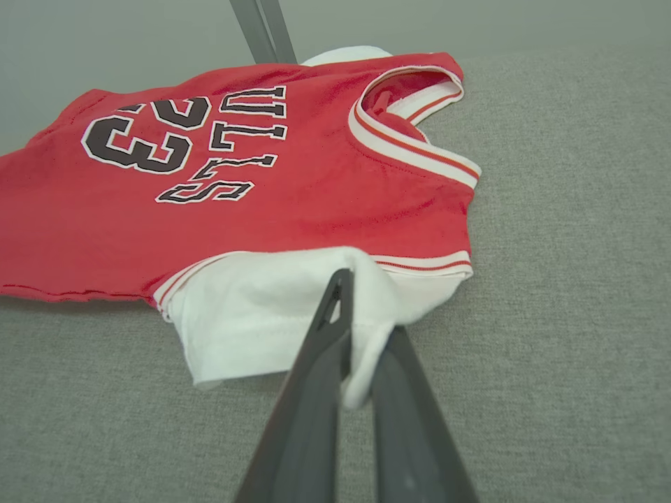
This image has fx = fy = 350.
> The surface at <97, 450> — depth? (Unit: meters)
Depth: 0.173 m.
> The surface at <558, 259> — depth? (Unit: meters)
Depth: 0.177 m.
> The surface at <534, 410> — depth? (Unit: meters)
Depth: 0.144 m.
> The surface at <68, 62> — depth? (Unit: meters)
Depth: 0.668 m.
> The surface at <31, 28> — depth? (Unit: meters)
Depth: 0.617 m.
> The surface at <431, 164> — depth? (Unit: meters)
Depth: 0.211 m.
